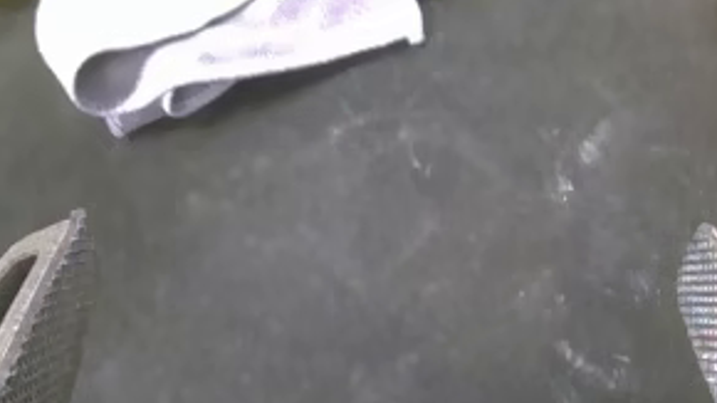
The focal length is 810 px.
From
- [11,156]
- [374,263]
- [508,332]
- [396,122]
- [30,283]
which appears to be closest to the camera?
[30,283]

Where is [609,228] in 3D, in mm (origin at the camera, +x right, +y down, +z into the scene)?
(85, 10, 279)

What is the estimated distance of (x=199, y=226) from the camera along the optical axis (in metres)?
0.32

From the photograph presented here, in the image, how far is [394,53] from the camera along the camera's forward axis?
12.83 inches

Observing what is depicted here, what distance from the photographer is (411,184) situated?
0.991 ft

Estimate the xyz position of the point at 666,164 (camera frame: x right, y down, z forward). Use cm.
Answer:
(10.6, -1.2, 28.3)

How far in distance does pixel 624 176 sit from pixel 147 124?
192 mm

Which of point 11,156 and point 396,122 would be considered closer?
point 396,122

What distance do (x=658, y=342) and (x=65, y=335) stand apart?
0.669 feet

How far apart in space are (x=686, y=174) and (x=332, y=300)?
0.425 ft

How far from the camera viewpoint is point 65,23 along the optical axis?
0.34 m

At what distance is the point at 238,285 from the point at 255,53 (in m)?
0.09

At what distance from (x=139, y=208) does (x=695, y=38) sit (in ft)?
0.72

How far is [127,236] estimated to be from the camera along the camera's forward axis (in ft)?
1.06

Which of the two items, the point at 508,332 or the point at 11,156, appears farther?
the point at 11,156

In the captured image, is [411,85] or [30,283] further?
[411,85]

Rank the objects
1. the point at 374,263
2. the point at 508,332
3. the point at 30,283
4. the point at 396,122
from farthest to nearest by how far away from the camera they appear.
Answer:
the point at 396,122 > the point at 374,263 > the point at 508,332 > the point at 30,283

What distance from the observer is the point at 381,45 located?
0.32 metres

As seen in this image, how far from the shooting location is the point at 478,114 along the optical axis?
30.7 cm

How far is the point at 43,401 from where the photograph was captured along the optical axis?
0.337ft

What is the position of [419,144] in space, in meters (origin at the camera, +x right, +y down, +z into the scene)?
(0.022, -0.021, 0.308)

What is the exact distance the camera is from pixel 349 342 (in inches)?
11.16

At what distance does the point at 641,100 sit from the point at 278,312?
0.496 feet
